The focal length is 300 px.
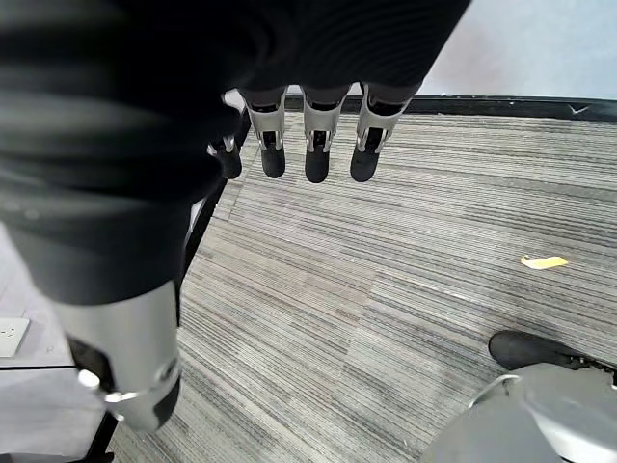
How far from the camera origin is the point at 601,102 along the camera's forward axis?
20.55 inches

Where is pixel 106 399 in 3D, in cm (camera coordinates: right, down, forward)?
(-4.5, 3.7, 7.3)

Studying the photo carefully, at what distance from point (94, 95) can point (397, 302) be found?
2.041 feet

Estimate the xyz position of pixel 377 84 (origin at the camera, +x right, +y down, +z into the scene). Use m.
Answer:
(0.025, -0.047, 0.091)

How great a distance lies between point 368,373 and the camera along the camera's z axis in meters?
0.590

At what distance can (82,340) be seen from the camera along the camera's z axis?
0.204ft

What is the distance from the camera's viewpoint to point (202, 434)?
707mm

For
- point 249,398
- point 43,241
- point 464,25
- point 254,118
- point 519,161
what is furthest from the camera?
point 249,398

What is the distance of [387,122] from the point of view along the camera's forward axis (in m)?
0.130

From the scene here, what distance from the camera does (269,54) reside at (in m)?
0.065

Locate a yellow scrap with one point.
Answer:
[542,260]

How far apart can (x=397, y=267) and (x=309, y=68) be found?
0.593m

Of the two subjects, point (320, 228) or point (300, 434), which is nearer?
point (300, 434)

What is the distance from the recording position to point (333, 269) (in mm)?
685

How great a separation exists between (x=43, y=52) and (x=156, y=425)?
0.294ft

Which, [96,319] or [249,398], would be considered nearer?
[96,319]

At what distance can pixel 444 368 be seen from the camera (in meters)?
0.538
